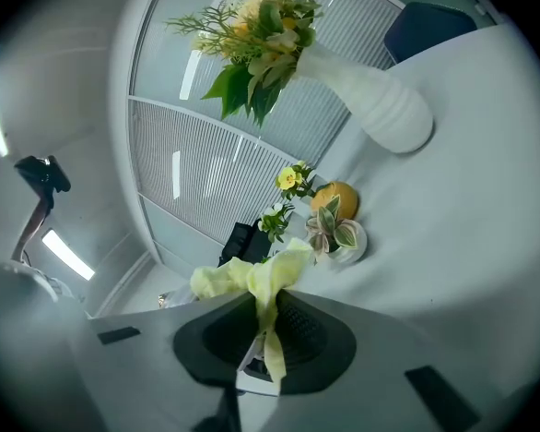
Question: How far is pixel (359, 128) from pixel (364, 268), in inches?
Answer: 17.8 in

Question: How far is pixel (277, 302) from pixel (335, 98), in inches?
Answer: 32.7 in

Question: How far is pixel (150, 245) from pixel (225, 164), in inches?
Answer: 109.7 in

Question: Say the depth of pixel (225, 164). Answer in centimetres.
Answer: 90.6 cm

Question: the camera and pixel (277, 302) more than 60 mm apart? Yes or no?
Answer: yes

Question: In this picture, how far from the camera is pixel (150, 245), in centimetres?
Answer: 233.9 cm

